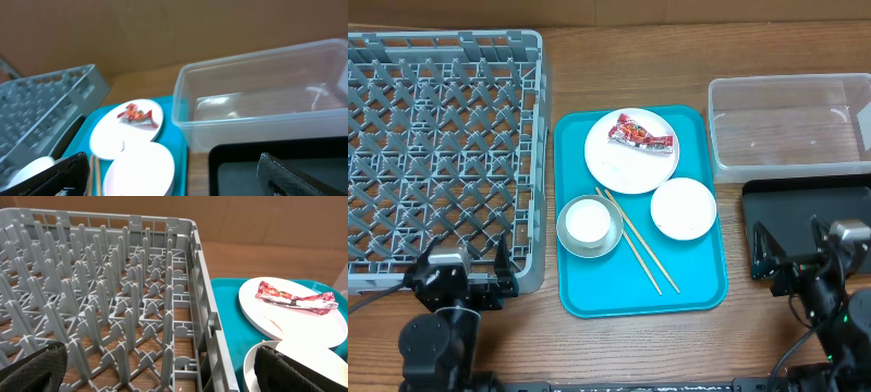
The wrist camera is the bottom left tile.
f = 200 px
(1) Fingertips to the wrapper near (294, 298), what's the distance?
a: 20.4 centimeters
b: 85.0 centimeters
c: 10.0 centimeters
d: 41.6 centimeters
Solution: d
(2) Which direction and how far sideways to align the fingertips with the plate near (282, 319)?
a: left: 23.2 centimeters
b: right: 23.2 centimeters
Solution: b
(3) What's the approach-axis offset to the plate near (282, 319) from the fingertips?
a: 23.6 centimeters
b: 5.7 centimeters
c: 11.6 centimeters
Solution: a
